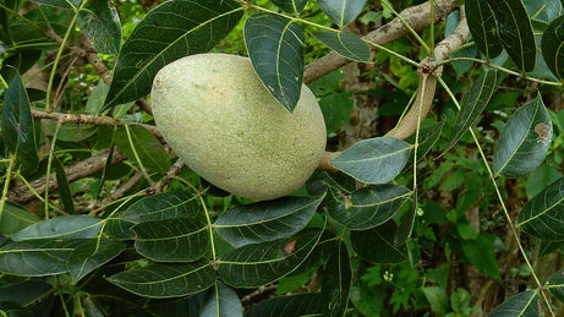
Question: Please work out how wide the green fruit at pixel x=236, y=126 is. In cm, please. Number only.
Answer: 7.0

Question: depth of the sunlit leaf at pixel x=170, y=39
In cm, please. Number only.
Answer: 59.0

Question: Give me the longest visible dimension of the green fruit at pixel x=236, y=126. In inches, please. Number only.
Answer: 4.5

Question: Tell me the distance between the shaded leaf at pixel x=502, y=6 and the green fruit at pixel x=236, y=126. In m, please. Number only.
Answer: 0.180

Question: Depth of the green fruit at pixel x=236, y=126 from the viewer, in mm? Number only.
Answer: 582

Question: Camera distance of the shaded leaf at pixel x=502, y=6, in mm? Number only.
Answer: 514

